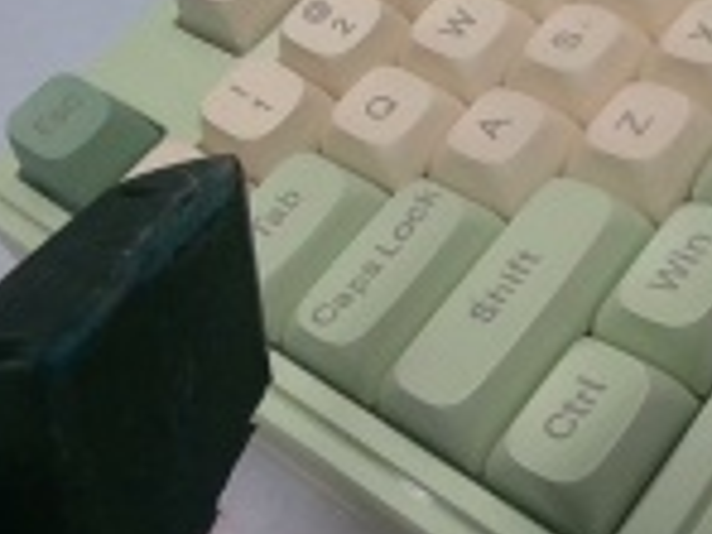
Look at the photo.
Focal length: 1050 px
Need depth of point [117, 377] from the camera. Use cm.
Answer: 8.4 centimeters
Please compute the straight-line distance between point [420, 497] and point [416, 368]. Use cm.
Answer: 1.6 centimeters
Is point [671, 300] more in the foreground than point [190, 382]? (Y/N)
Answer: N
Tell me the distance between the camera and point [420, 497]. Use cm.
Answer: 13.2 centimeters
Could you work out the distance between point [40, 497] and point [671, 300]? Use cm.
Answer: 7.6 centimeters
dist point [536, 60] to point [117, 377]? Use cm.
Answer: 9.2 centimeters
Work out whether point [536, 60] or point [416, 368] is the more distant one.
Answer: point [536, 60]
Give me the depth of point [40, 497]. Use cm.
Answer: 7.8 centimeters
